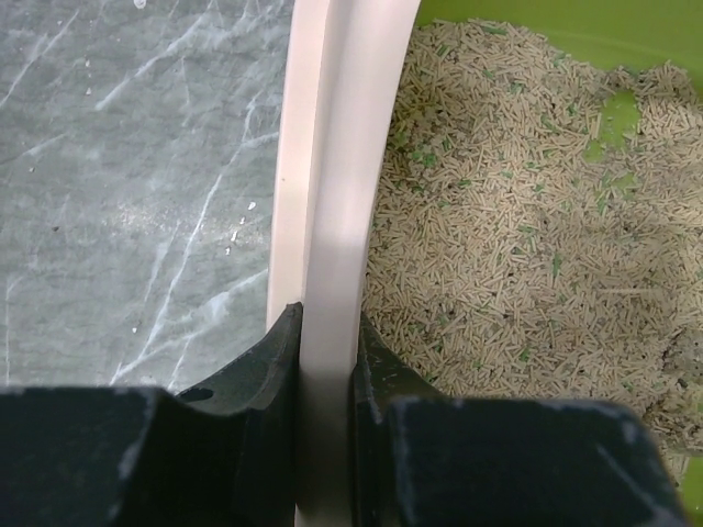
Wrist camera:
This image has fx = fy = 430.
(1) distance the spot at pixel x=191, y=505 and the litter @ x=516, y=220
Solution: 9.1 inches
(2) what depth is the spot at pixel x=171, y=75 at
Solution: 9.6 inches
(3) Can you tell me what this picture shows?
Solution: A dark two-fingered gripper is at the pale rim of a green tray filled with beige and green pellets, next to a grey marble-patterned surface.
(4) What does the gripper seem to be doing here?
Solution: Gripping the tray's rim
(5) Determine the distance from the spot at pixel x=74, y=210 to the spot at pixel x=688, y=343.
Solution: 14.4 inches
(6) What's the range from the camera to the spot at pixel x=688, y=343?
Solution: 10.0 inches
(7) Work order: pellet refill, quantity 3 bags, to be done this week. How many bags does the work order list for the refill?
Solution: 3 bags
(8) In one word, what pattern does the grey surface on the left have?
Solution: Marble
